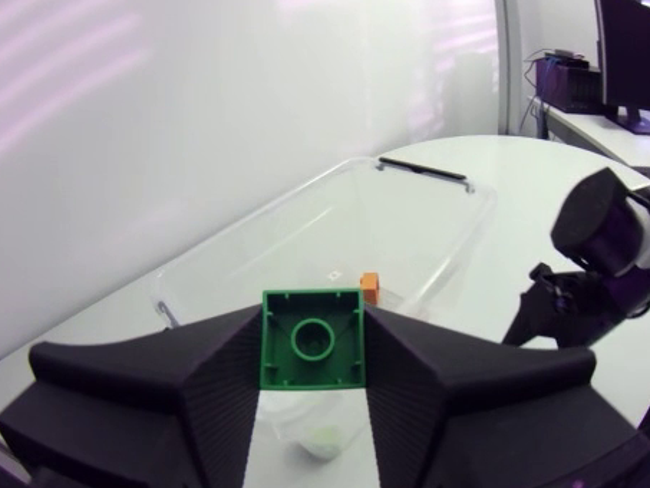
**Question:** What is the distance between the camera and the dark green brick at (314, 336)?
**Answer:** 10.2 cm

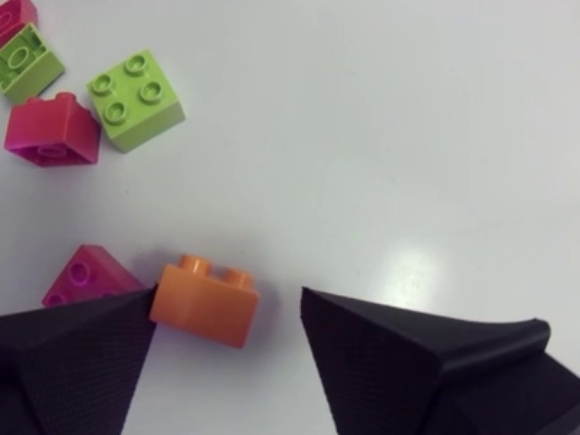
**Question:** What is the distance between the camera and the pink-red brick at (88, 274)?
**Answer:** 10.0 cm

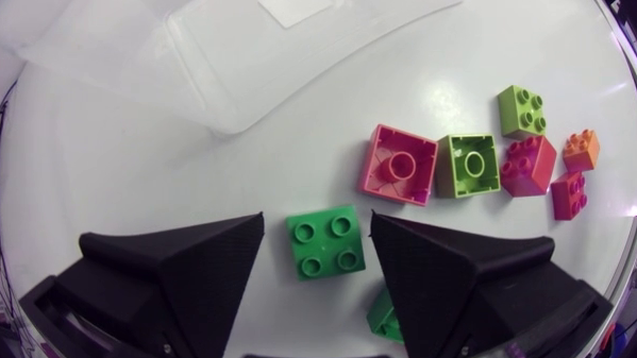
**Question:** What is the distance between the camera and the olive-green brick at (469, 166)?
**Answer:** 11.2 cm

